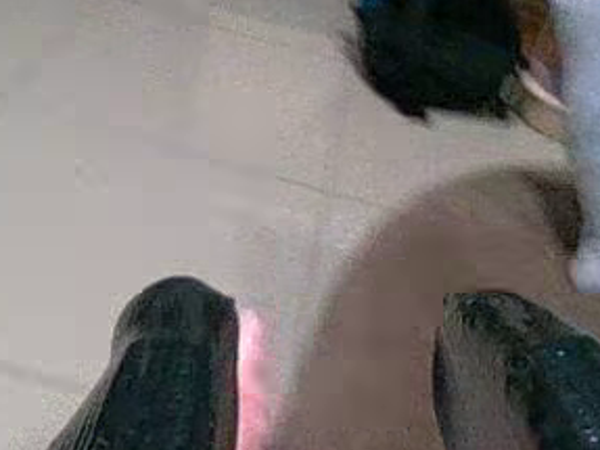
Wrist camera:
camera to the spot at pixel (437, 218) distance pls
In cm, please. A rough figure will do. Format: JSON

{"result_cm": 58}

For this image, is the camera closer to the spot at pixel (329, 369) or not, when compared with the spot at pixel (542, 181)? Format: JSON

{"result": true}

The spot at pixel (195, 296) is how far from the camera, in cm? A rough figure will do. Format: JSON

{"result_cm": 9}

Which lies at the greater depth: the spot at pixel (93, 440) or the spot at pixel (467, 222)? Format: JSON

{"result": "spot at pixel (467, 222)"}

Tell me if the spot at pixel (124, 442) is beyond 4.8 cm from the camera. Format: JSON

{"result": true}

